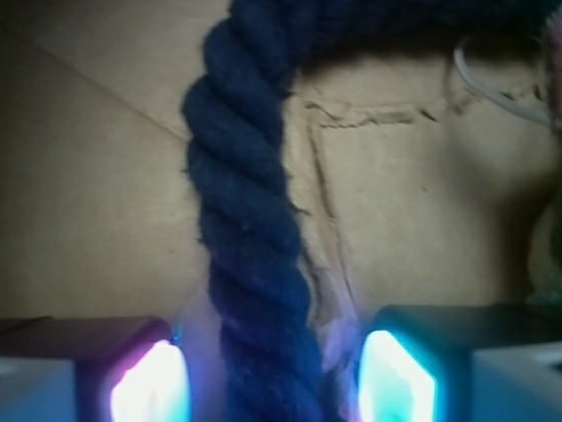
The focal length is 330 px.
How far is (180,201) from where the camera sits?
69mm

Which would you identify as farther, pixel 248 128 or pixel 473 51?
pixel 473 51

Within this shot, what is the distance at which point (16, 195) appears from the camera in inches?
2.56

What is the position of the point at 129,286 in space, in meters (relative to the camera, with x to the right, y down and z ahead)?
(-0.031, 0.016, 0.066)

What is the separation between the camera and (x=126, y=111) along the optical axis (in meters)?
0.07

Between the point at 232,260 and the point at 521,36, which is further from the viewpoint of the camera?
the point at 521,36

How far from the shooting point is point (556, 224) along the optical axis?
0.212ft

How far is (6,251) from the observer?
0.06 m

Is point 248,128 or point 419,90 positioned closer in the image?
point 248,128

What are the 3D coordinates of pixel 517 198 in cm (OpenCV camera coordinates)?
(5.6, -0.3, 7.9)

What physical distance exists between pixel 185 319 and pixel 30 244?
0.120 feet

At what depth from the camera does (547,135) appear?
8.1 cm

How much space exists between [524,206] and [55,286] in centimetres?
10.7

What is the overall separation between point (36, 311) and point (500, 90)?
117mm

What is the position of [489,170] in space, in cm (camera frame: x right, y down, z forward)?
(4.9, -1.0, 8.0)

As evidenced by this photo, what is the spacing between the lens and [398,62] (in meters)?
0.08

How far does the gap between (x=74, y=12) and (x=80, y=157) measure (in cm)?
3.4

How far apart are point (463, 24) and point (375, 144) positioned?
0.03 metres

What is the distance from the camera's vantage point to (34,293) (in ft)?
0.21

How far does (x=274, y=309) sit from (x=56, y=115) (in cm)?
6.2

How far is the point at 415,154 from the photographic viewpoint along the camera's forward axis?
0.258 feet
